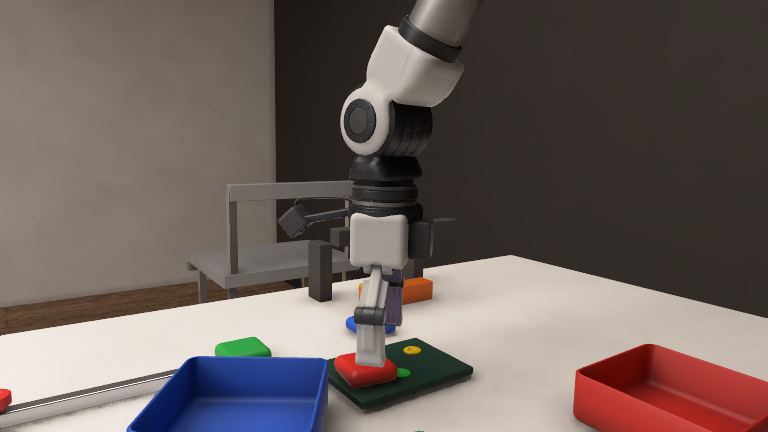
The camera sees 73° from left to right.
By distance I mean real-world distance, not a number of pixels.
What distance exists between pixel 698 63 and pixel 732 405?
1272 millimetres

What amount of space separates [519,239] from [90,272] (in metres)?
2.770

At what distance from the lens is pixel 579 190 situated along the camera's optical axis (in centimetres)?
178.3

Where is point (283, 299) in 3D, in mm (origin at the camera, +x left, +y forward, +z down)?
(156, 803, 130)

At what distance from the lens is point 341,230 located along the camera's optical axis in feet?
2.329

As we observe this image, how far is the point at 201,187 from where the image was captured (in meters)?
3.664

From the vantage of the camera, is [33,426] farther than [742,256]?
No

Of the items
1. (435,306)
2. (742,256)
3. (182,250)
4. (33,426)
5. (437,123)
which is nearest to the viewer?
(33,426)

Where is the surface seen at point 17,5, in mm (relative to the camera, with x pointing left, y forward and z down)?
(2090, 2950, -1201)

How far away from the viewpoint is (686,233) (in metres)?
1.501

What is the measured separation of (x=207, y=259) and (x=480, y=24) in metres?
1.477

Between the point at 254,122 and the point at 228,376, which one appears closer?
the point at 228,376

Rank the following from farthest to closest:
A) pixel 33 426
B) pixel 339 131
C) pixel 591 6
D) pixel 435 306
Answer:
pixel 339 131, pixel 591 6, pixel 435 306, pixel 33 426

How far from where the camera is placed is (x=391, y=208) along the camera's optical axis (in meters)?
0.470

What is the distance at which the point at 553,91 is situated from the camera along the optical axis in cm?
184.4

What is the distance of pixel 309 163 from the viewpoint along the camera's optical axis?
3467mm

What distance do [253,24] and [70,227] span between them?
1841mm

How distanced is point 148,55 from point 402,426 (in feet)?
11.547

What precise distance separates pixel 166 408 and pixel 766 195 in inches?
58.72

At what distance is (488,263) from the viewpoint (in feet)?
3.508

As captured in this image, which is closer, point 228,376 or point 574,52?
point 228,376

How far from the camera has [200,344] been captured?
62.2 centimetres

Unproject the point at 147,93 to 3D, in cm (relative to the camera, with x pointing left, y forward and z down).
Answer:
(155.0, 338.9, -80.3)
